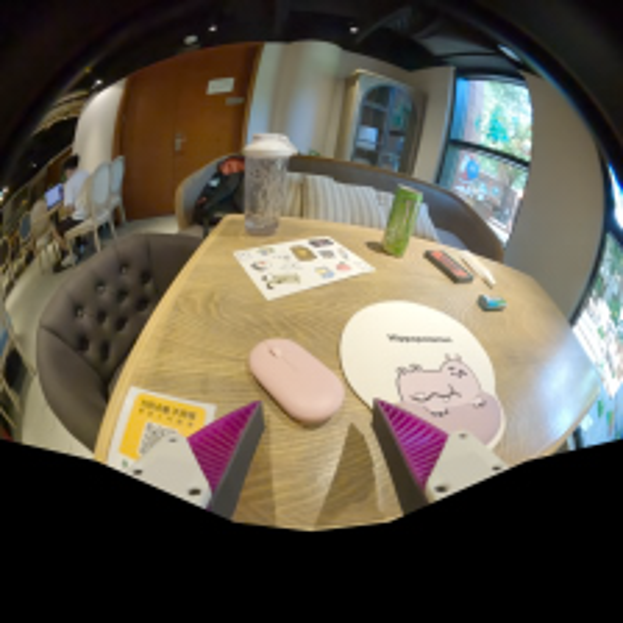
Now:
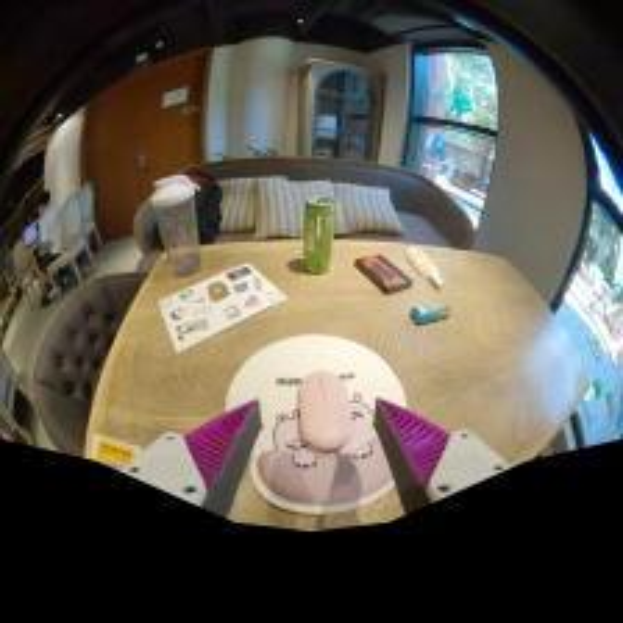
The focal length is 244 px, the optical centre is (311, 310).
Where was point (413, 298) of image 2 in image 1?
[475, 290]
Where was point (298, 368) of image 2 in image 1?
[405, 328]
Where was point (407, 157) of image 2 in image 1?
[441, 177]
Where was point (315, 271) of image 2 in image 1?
[394, 253]
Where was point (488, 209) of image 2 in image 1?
[516, 235]
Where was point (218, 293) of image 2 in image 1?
[303, 255]
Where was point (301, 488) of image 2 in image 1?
hidden
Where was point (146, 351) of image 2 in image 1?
[223, 296]
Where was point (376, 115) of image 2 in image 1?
[415, 133]
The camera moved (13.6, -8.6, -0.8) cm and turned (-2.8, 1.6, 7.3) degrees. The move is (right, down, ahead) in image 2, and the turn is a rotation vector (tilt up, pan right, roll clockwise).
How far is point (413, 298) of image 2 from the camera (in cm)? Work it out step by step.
Same point in image 1: (475, 290)
Lens distortion: too large to triangulate
Estimated depth ≈ 46.1 cm
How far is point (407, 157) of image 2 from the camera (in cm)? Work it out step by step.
Same point in image 1: (441, 177)
Lens distortion: too large to triangulate
Estimated depth ≈ 200.1 cm
